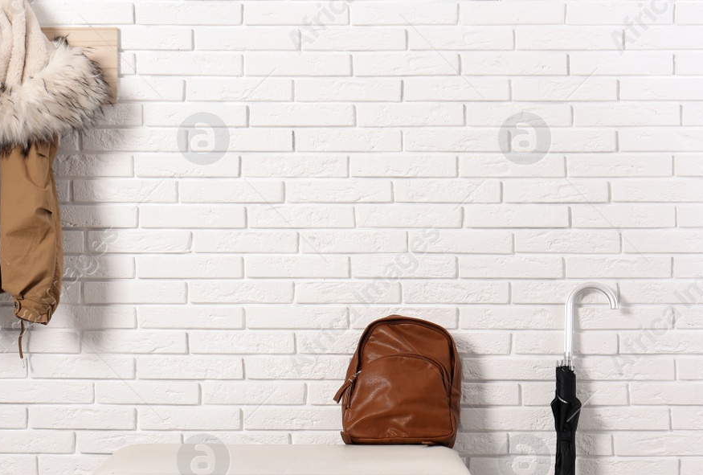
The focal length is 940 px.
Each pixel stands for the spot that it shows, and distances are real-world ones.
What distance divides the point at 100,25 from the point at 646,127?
1.51m

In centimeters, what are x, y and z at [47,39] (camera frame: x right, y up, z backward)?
(-80, 52, -254)

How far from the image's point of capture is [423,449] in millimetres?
2327

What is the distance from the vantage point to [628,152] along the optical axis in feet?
8.47

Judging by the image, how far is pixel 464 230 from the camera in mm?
2577

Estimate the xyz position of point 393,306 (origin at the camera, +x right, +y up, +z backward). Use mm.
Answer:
(115, -191, -2572)

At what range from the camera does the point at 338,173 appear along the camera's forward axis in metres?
2.59

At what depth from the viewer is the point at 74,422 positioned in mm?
2567

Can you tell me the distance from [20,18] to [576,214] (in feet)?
5.09

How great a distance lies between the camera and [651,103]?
2587 mm

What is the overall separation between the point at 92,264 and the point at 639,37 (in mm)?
1616

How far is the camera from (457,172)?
2582 millimetres

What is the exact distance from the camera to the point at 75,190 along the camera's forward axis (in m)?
2.59

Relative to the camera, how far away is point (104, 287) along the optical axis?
258cm

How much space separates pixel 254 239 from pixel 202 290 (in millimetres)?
198

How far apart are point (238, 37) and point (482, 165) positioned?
2.46 ft

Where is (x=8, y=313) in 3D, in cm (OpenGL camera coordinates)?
(-94, -21, -258)

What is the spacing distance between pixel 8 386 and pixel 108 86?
34.0 inches
